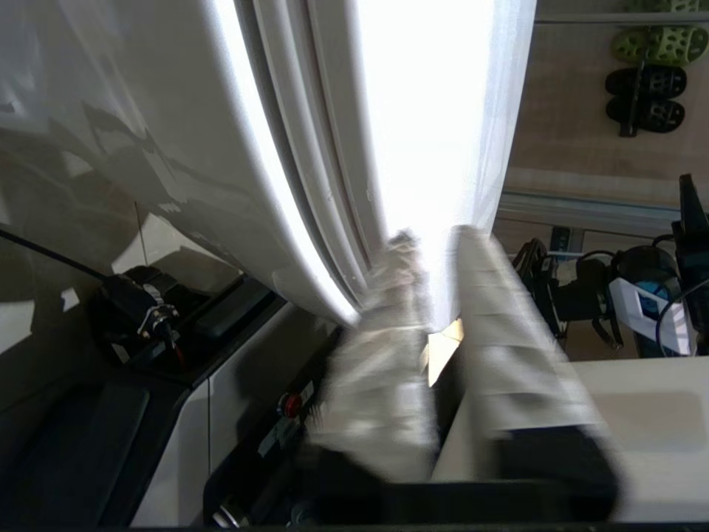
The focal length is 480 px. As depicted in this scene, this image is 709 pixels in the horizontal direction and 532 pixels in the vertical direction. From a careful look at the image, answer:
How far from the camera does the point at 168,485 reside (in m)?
0.394

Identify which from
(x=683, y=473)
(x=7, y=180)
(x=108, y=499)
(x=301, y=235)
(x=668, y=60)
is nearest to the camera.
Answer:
(x=301, y=235)

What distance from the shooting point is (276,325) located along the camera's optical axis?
0.484 meters

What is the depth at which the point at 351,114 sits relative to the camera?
0.166m

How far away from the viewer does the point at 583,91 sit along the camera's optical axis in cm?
145.9

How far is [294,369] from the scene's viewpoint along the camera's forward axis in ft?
1.781

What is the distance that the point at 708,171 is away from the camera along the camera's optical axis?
135.9cm

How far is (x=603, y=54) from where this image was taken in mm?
1399

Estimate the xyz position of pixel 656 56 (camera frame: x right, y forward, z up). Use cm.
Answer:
(89.5, 134.1, 62.3)

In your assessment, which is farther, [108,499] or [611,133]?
[611,133]

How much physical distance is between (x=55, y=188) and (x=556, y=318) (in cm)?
62.5

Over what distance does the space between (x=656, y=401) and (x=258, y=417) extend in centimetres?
36.9

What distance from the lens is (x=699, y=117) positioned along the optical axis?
133.4 cm

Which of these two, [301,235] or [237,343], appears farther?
[237,343]

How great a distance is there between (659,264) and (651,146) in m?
1.073

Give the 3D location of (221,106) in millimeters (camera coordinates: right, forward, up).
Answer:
(-42, 155, 50)

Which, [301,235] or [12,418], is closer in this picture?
[301,235]

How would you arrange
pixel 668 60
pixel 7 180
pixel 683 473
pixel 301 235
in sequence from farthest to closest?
1. pixel 668 60
2. pixel 7 180
3. pixel 683 473
4. pixel 301 235

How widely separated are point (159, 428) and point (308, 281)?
239mm

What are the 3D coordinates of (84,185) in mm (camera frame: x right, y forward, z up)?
(-303, 562, 90)

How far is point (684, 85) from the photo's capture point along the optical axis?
1.329 meters

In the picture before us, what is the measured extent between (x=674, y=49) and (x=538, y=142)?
0.457 m
